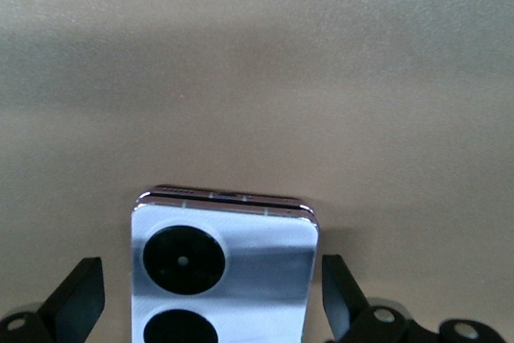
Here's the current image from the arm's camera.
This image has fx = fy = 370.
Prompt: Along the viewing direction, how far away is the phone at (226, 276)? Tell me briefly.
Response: About 142 mm from the camera.

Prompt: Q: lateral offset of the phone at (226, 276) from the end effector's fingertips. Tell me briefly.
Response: Maybe 6 mm to the right.

